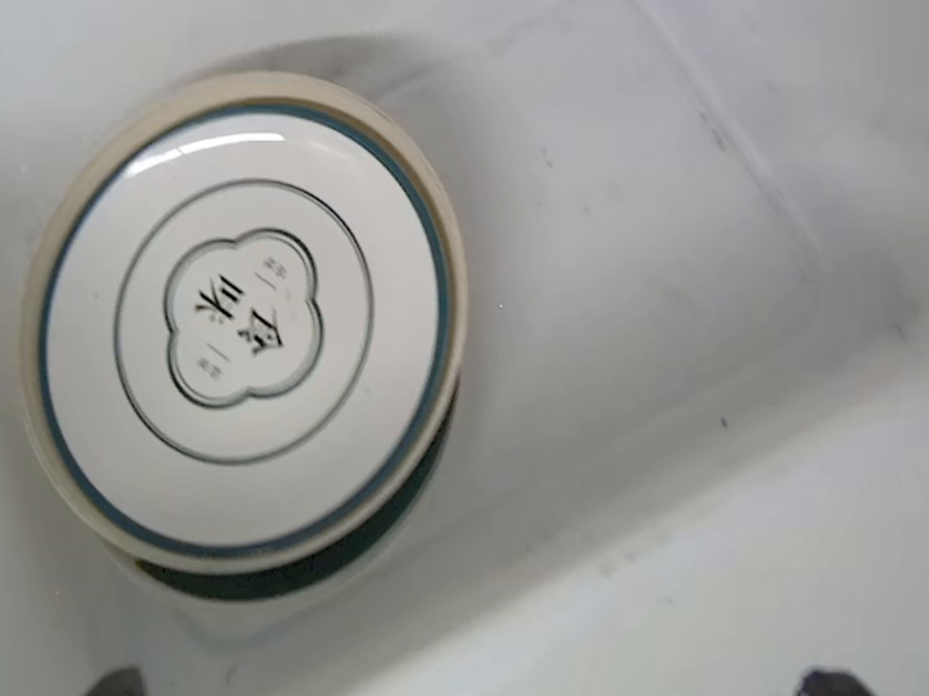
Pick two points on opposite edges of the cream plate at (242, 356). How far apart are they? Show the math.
Physical span: about 19.1 cm
Edges: (28, 304), (456, 339)
Apparent span = sqrt((456 - 28)^2 + (339 - 304)^2) = 429 px
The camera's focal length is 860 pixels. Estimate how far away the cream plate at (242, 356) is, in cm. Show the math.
Depth = focal length * physical span / apparent span = 860 * 19.1 / 429 = 38.3 cm
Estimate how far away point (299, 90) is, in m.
0.39
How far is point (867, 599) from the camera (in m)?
0.33
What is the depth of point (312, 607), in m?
0.35
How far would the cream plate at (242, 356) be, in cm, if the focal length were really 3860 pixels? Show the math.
Depth = focal length * physical span / apparent span = 3860 * 19.1 / 429 = 171.9 cm
